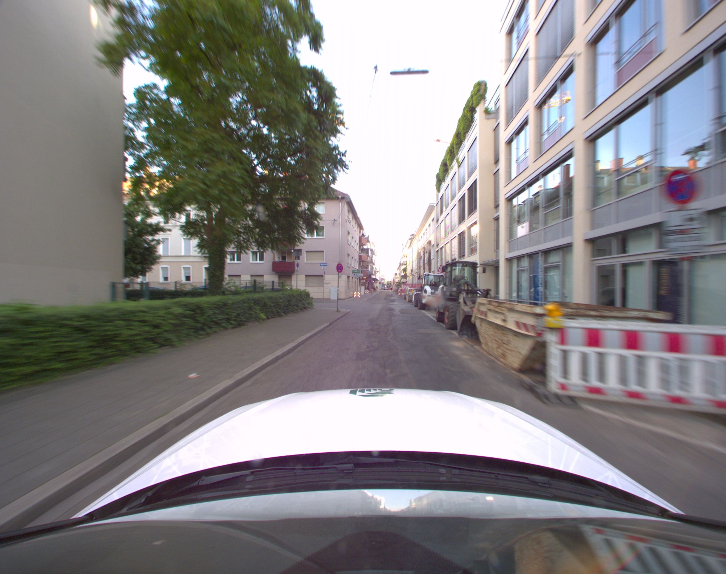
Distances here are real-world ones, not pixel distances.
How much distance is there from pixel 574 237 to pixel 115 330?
13.1m

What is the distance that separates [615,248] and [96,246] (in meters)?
18.2

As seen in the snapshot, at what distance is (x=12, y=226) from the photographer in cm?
677

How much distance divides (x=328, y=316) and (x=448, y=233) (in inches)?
842

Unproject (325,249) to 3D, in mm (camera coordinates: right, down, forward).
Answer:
(-4879, -4107, 30985)

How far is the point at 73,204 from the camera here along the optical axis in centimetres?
883

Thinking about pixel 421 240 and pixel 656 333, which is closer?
pixel 656 333

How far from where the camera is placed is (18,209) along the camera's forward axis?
22.7ft

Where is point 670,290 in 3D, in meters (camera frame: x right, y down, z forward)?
(7.50, 0.12, 6.74)

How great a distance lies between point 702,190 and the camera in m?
5.87

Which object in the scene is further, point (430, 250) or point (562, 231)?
point (430, 250)

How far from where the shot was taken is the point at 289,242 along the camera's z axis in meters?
15.6

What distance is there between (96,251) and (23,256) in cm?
301

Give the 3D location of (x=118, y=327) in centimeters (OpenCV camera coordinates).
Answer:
(-466, 78, 507)

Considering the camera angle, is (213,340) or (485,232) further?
(485,232)

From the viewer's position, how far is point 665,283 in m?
6.83

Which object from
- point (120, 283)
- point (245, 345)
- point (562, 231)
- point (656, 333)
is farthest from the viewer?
point (120, 283)

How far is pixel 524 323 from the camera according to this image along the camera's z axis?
14.9 feet

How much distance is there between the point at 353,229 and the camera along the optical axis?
3828cm

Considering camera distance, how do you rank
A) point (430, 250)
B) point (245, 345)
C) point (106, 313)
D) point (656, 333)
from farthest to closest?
point (430, 250)
point (245, 345)
point (106, 313)
point (656, 333)

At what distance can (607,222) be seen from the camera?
812 cm

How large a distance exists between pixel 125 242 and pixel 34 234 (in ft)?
17.6

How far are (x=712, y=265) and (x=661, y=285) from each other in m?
1.18
